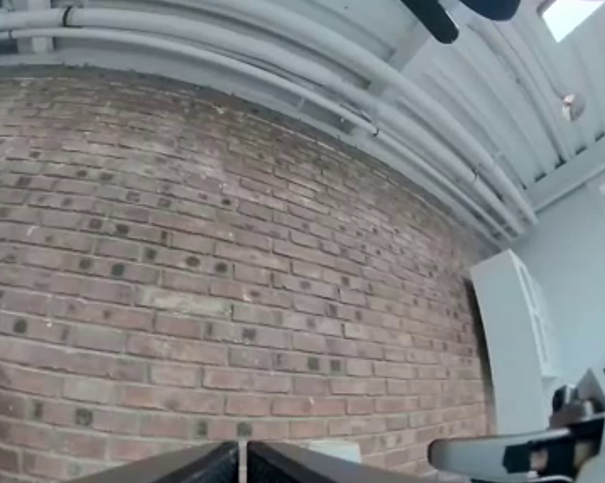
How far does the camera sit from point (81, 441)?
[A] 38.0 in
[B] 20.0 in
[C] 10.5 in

[C] 10.5 in

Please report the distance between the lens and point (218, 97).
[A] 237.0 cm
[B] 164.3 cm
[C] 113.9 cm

[C] 113.9 cm

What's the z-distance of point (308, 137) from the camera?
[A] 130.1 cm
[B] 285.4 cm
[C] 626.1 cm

[A] 130.1 cm

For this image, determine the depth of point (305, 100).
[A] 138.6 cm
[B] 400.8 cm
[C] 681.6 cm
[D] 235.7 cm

[A] 138.6 cm

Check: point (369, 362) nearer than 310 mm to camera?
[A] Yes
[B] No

[B] No

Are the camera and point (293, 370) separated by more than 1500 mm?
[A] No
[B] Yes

[A] No

